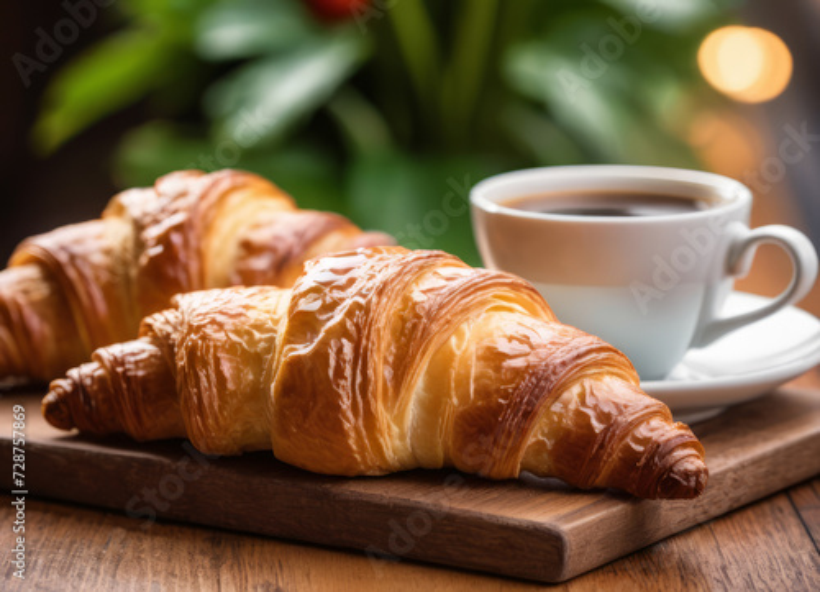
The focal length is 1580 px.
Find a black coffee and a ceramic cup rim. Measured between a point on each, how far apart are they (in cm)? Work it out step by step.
Black coffee: pixel (607, 204), depth ≈ 47.8 cm
Ceramic cup rim: pixel (601, 174), depth ≈ 48.6 cm
Offset in the image plane ≈ 1.0 cm
Depth offset = 48.6 - 47.8 = 0.8 cm
Distance = √(offset in the image plane² + depth offset²) = √(1.0² + 0.8²) = 1.3 cm
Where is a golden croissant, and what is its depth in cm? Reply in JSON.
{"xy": [387, 381], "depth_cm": 39.5}
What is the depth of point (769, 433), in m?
0.431
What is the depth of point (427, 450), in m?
0.400
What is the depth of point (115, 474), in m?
0.417
